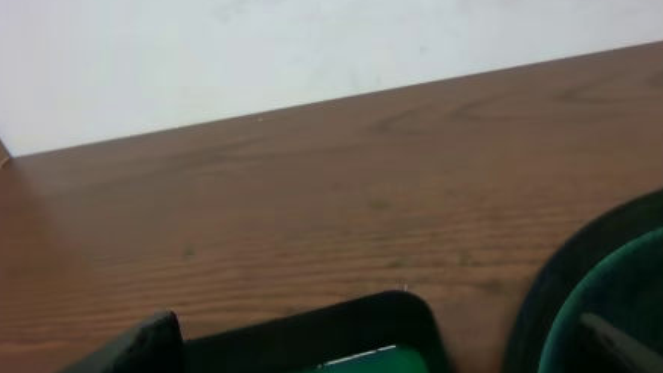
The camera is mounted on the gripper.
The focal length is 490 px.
[request] Is the point at <493, 135> nearer to the camera than the point at <308, 345>, or the other way round? Tell me briefly.
[reply] The point at <308, 345> is closer to the camera.
[request] Is the point at <378, 296> nearer to the camera than the point at <547, 35>, or the other way round? Tell me briefly.
[reply] The point at <378, 296> is closer to the camera.
[request] Is the point at <80, 266> nearer to the camera than the point at <372, 260>, or the other way round? Tell me briefly.
[reply] The point at <372, 260> is closer to the camera.
[request] Checking: how far is the point at <80, 266> from the point at <493, 135>? A rough figure will do. Tell me briefly.
[reply] It's about 16 inches.
